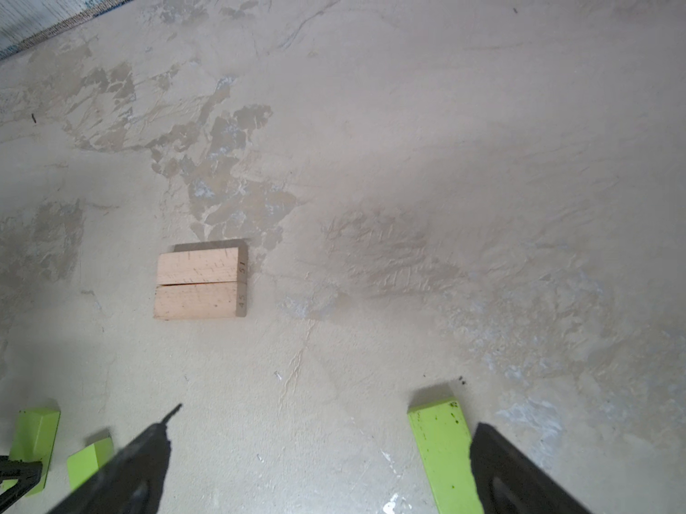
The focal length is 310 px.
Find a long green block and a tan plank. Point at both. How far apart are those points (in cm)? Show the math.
Long green block: at (37, 420), depth ≈ 26.4 cm
Tan plank: at (217, 300), depth ≈ 23.3 cm
Gap across the image ≈ 19.1 cm
Depth gap = 26.4 − 23.3 = 3.1 cm
Total distance = √(gap across the image² + depth gap²) = √(19.1² + 3.1²) = 19.3 cm
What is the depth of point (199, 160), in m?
0.281
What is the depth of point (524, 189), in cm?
20.0
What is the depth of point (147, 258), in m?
0.278
